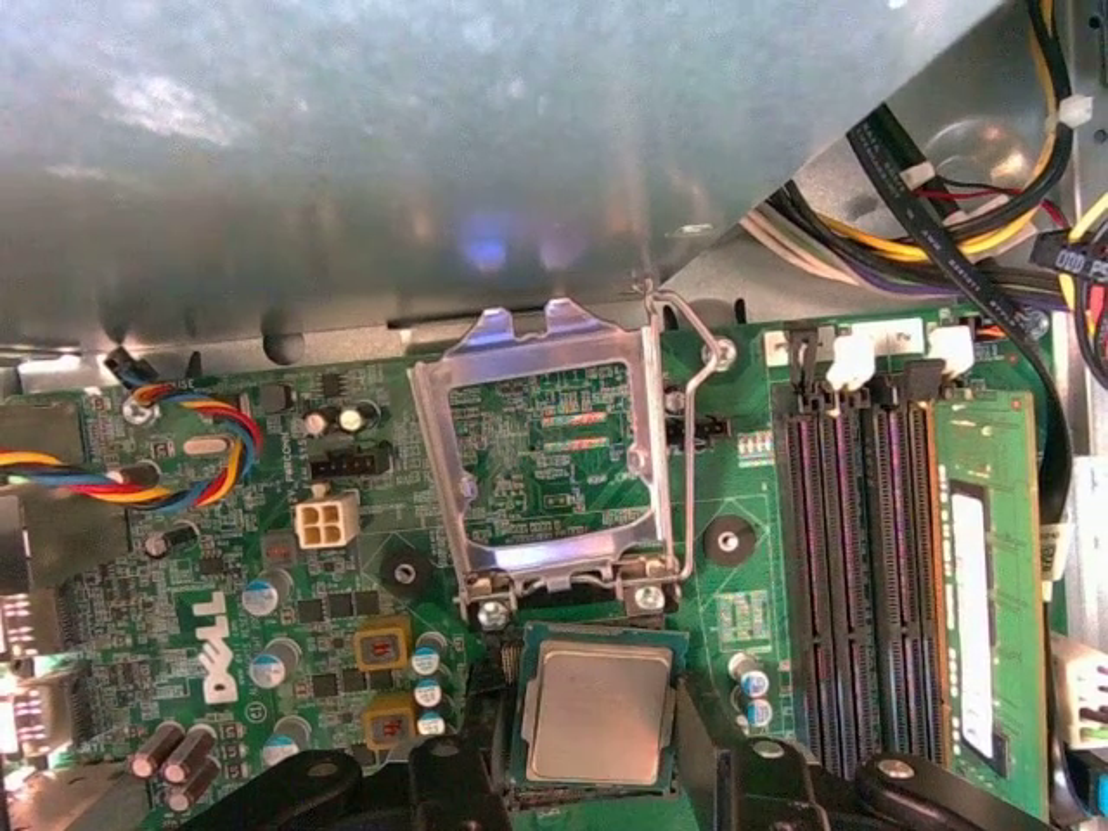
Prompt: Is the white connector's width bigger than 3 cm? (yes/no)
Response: no

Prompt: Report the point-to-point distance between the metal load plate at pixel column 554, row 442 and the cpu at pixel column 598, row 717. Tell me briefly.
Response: It's about 6.2 cm.

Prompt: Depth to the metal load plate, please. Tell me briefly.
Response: Roughly 15.9 cm.

